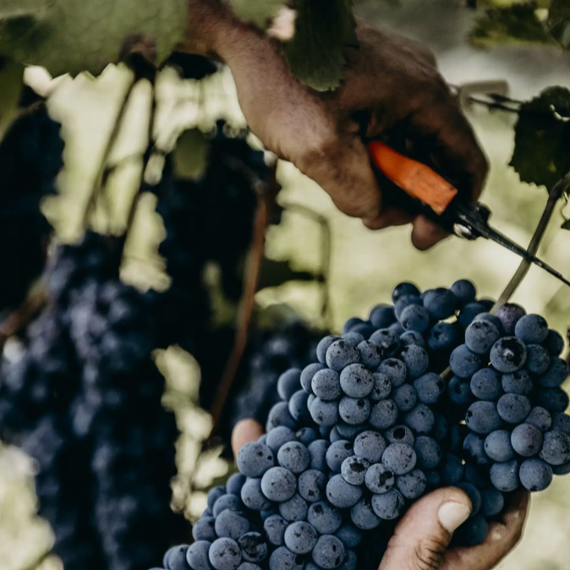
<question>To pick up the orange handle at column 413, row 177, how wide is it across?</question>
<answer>1.5 centimetres</answer>
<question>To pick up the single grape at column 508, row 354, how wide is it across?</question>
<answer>1.4 centimetres</answer>
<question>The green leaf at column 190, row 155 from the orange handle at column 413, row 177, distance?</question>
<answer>19.1 centimetres</answer>
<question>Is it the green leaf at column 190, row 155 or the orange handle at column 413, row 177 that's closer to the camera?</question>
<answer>the orange handle</answer>
